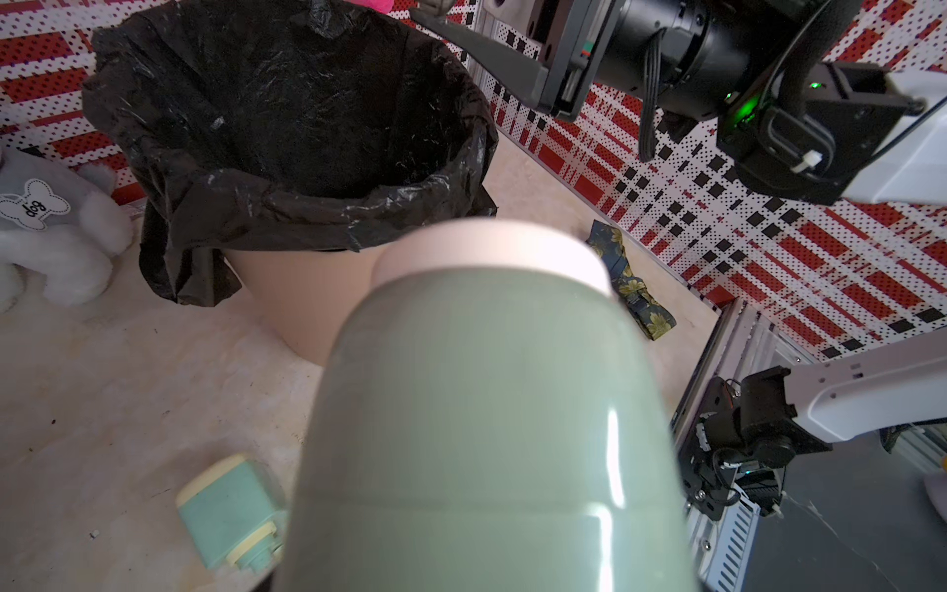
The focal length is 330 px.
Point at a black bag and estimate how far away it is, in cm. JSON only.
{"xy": [301, 124], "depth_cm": 33.3}
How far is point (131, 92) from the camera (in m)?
0.178
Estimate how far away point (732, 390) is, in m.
0.532
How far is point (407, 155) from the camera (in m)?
0.362
